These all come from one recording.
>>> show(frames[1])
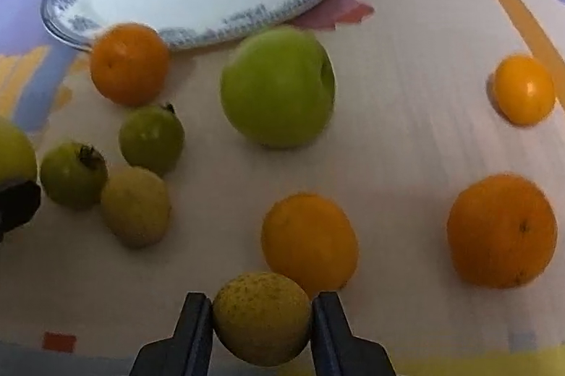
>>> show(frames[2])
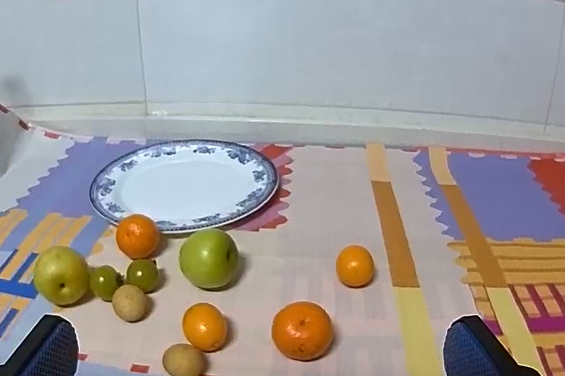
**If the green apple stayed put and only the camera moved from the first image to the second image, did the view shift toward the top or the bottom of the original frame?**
the top

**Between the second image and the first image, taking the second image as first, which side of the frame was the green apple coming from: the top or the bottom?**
the bottom

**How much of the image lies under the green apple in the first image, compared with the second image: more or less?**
more

